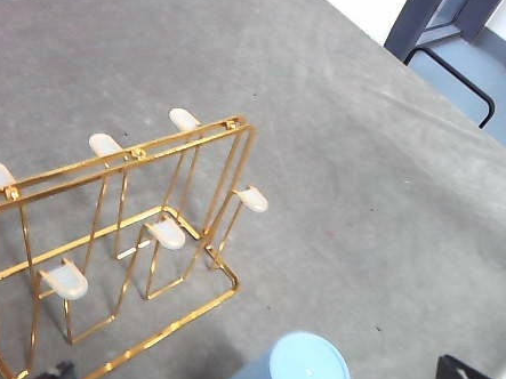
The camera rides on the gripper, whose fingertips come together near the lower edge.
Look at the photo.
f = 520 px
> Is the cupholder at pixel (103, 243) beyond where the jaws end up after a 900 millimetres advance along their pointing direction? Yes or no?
No.
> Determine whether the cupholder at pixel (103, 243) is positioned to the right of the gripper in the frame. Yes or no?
No.
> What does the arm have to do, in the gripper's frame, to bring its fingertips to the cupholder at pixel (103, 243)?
Left by 158 millimetres, then down by 107 millimetres, then forward by 389 millimetres.
